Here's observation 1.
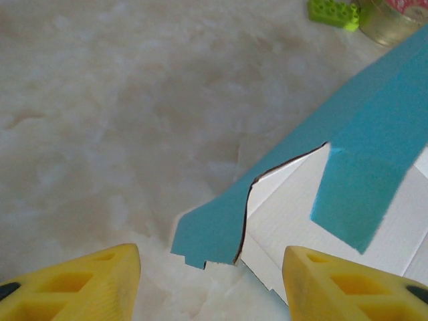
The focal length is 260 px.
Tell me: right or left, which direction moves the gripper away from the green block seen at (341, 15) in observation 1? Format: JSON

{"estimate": "left"}

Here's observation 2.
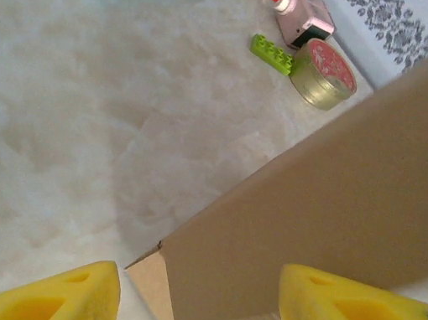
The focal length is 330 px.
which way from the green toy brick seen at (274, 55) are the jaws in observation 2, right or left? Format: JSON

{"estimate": "left"}

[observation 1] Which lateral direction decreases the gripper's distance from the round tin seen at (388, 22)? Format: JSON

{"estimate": "right"}

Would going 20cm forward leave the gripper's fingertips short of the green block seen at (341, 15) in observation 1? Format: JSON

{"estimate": true}

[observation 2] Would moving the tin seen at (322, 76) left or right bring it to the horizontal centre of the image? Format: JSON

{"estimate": "left"}

